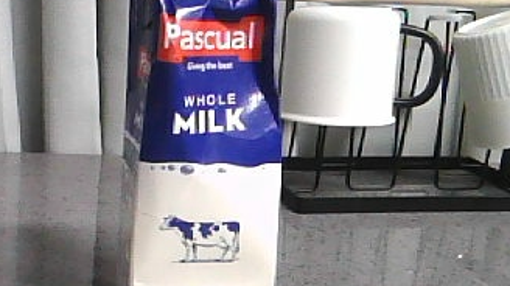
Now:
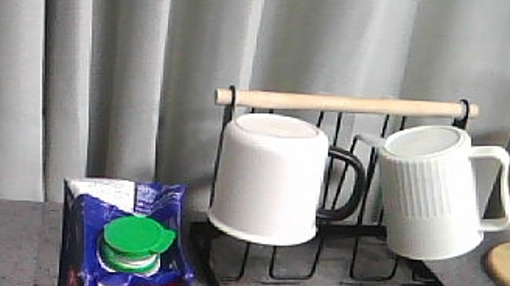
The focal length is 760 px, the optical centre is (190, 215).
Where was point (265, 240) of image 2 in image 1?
[338, 121]
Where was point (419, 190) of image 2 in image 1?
[503, 65]
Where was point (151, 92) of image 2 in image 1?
hidden
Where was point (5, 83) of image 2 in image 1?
[59, 23]
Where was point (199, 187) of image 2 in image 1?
hidden
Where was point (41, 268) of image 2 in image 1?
[103, 192]
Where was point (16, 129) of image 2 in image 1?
[71, 73]
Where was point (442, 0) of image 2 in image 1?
out of view
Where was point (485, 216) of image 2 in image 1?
out of view
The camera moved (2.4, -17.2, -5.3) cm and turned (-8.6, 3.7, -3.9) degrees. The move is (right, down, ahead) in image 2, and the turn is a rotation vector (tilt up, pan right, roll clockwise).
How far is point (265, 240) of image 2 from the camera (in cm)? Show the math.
Match in image 1: (338, 121)
Lens distortion: small
With the camera's turn undone = (338, 121) rotated by (8.6, -3.7, 3.9) degrees = (301, 13)
Disparity in y = 13 − 240 = -227 px
Pixels from centre = 13 − 215 = -202 px
Depth = (focal length × move down − pixels from centre × move ahead) ÷ disparity = (760 × (-17.2) − (-202) × (-5.3)) ÷ (-227) = (-13072 − 1070.6) ÷ (-227) = -14142.6 ÷ (-227) = 62.3 cm
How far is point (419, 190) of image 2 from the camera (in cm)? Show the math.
Match in image 1: (503, 65)
Lens distortion: small
With the camera's turn undone = (503, 65) rotated by (8.6, -3.7, 3.9) degrees = (471, -32)
Disparity in y = -32 − 190 = -222 px
Pixels from centre = -32 − 215 = -247 px
Depth = (focal length × move down − pixels from centre × move ahead) ÷ disparity = (760 × (-17.2) − (-247) × (-5.3)) ÷ (-222) = (-13072 − 1309.1) ÷ (-222) = -14381.1 ÷ (-222) = 64.8 cm
